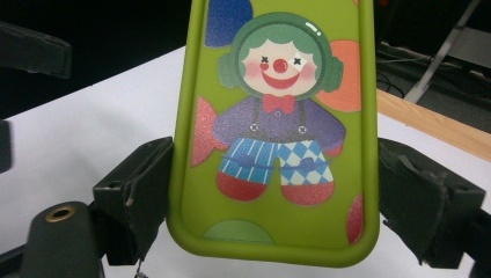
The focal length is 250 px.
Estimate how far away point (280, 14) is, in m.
0.092
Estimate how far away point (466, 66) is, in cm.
160.1
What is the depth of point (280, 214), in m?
0.081
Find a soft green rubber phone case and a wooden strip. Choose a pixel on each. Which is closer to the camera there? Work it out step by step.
Soft green rubber phone case: pixel (273, 192), depth ~ 8.1 cm
Wooden strip: pixel (447, 130), depth ~ 37.6 cm
Comparison: 8.1 < 37.6
Closer: soft green rubber phone case
